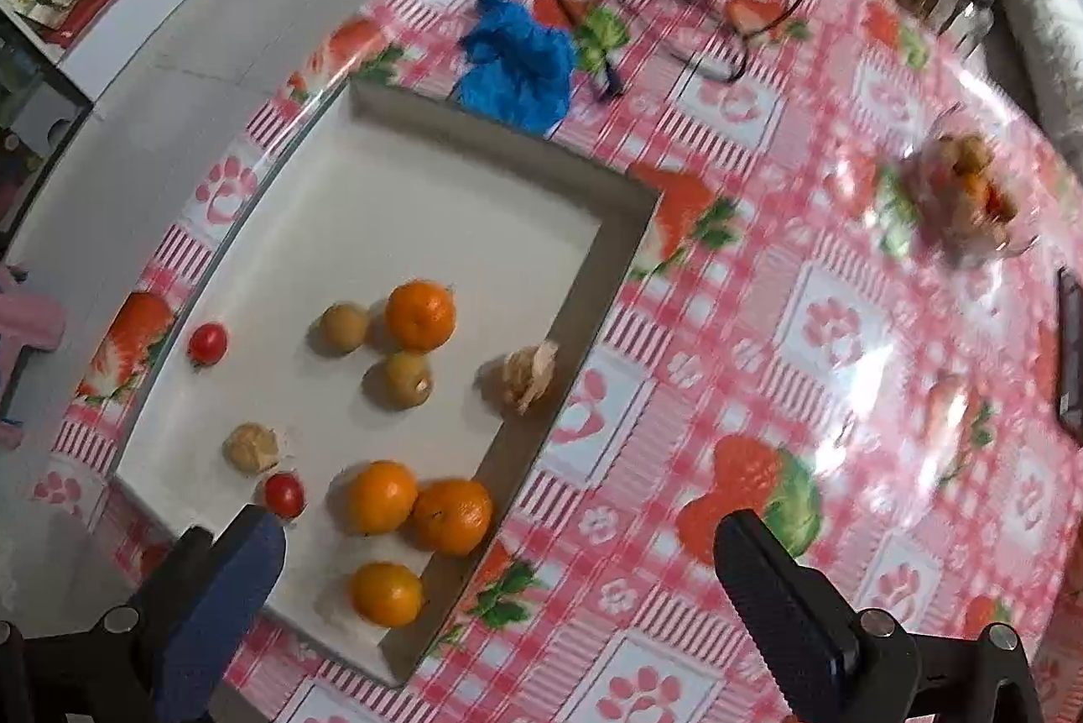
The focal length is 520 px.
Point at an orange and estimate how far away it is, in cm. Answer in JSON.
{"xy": [418, 312], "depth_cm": 24.6}
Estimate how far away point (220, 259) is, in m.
0.262
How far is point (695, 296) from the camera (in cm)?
27.5
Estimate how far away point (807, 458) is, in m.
0.251
